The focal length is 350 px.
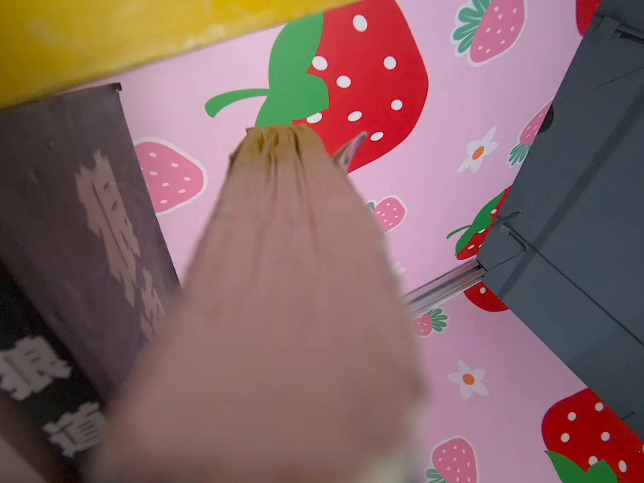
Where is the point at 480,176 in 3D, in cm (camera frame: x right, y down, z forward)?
(22.6, -8.6, 54.2)

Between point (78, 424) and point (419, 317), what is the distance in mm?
675

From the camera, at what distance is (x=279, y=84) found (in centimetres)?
28.9

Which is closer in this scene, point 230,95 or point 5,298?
point 5,298

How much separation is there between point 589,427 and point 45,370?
726 millimetres

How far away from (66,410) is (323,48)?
0.944 ft

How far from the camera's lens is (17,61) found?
4.5 cm

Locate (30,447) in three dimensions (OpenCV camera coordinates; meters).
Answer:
(-0.058, 0.038, 0.064)

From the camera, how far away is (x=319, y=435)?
0.078 metres

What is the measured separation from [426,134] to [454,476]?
458mm

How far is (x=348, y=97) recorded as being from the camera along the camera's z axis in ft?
1.087

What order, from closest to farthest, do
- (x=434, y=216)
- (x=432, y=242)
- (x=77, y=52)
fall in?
(x=77, y=52)
(x=434, y=216)
(x=432, y=242)

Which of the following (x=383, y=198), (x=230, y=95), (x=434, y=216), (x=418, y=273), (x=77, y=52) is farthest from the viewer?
(x=418, y=273)

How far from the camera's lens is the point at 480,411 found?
586 mm

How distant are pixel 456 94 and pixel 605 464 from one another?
0.540 meters

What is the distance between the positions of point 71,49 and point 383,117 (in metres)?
0.346

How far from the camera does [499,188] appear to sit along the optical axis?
0.595 m

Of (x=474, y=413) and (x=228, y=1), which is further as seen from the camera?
(x=474, y=413)

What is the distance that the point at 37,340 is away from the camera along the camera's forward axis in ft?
0.195

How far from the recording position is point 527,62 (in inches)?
16.90

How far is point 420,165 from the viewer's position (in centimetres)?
45.2

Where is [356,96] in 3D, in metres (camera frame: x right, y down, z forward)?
(0.029, -0.123, 0.335)

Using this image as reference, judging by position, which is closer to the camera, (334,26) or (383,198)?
(334,26)
